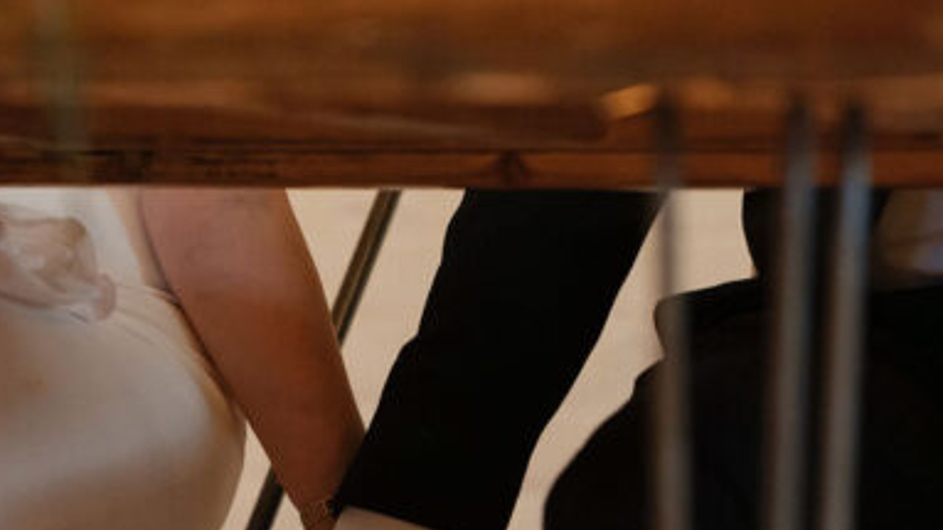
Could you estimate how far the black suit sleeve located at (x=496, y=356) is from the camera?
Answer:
125.0 in.
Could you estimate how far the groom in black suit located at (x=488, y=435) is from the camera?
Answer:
124.1 in.
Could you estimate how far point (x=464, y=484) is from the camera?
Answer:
125.0 in.
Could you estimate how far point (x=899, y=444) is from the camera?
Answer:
115.5 in.
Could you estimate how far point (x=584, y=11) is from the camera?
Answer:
85.4 in.
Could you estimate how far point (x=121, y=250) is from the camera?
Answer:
134.6 in.
